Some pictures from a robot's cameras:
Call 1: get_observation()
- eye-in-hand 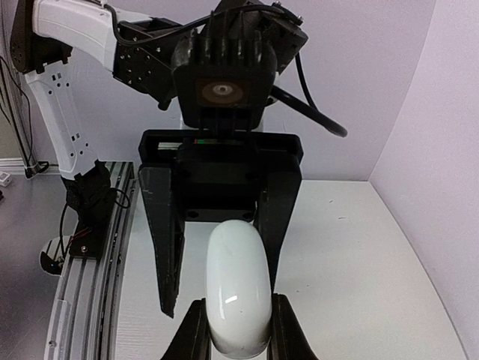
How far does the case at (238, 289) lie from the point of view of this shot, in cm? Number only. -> 7.7
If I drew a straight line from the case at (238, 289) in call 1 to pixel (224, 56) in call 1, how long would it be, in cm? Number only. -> 7.9
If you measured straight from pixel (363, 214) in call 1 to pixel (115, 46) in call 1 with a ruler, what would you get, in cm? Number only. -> 69.0
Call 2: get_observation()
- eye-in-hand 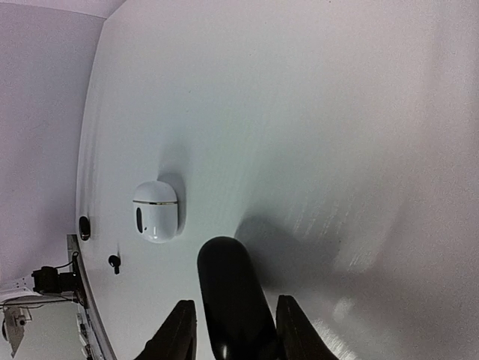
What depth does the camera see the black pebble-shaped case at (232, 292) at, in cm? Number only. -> 8.7
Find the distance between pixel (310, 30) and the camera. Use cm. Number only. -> 9.7
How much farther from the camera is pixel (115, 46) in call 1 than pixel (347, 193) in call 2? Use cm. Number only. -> 11.4
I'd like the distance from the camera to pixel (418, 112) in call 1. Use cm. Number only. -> 56.8
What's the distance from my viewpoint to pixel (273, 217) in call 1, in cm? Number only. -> 13.5
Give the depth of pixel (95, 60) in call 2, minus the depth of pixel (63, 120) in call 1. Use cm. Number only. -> 26.6
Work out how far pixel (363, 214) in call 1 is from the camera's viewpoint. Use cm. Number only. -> 65.4
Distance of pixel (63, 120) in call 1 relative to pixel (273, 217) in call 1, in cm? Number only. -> 37.7
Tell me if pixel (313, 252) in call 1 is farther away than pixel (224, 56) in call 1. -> yes
